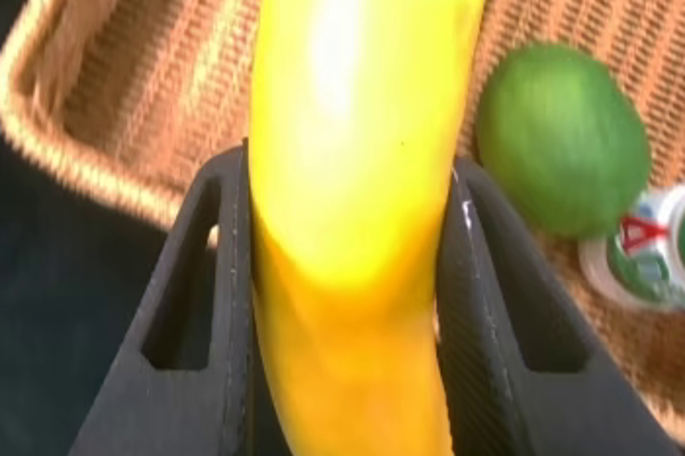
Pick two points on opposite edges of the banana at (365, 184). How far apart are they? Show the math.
Physical span ≈ 3.1 cm
Opposite edges: (252, 178), (449, 189)
Apparent span = √((449 - 252)² + (189 - 178)²) = 197 px
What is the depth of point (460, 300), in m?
0.095
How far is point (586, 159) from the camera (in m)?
0.229
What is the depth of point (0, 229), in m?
0.256
